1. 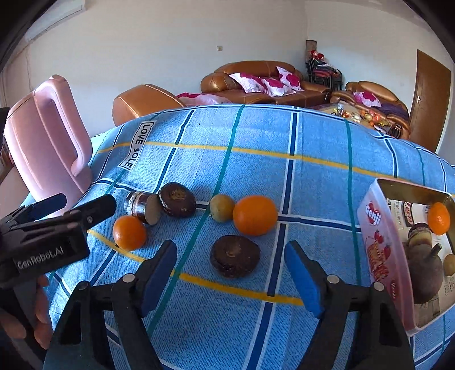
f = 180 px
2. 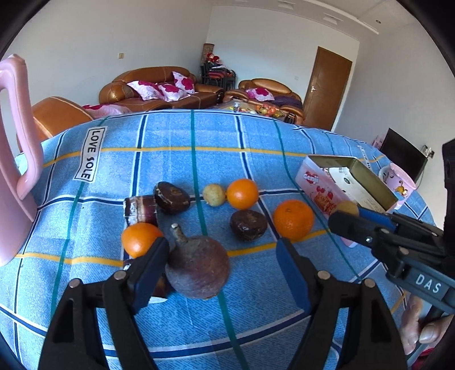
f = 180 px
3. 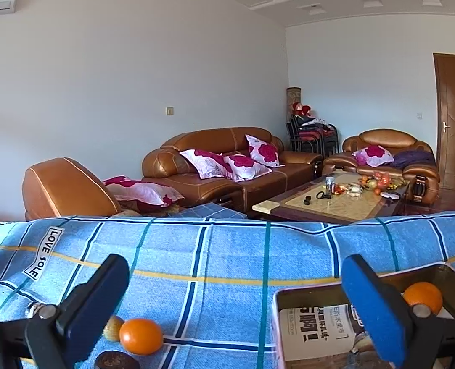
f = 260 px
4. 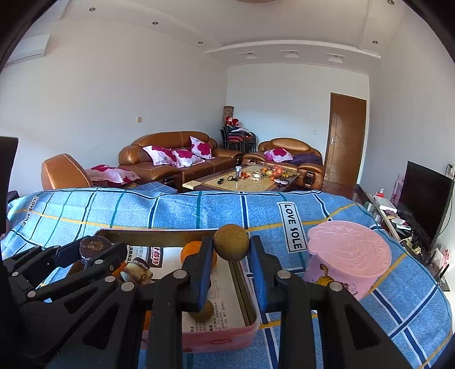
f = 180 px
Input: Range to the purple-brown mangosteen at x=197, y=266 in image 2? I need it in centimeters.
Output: 10.0 cm.
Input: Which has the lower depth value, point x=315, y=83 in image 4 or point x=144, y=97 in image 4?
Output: Point x=144, y=97 in image 4.
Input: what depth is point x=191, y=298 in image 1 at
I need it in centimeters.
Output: 11.6 cm.
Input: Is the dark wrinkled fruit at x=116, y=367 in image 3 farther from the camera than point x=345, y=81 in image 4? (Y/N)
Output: N.
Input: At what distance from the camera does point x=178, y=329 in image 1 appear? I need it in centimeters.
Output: 9.7 cm.
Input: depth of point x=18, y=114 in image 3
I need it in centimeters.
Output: 152.9 cm.
